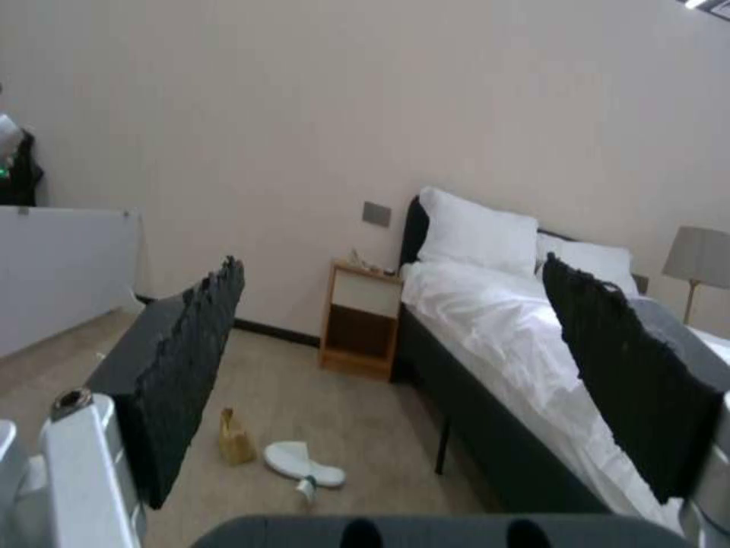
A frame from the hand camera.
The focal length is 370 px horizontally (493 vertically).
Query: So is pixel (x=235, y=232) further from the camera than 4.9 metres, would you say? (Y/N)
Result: N.
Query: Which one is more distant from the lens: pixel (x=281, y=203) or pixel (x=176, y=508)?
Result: Pixel (x=281, y=203).
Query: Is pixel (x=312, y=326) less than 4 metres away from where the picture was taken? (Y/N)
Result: Y.
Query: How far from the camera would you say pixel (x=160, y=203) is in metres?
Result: 2.14 metres.
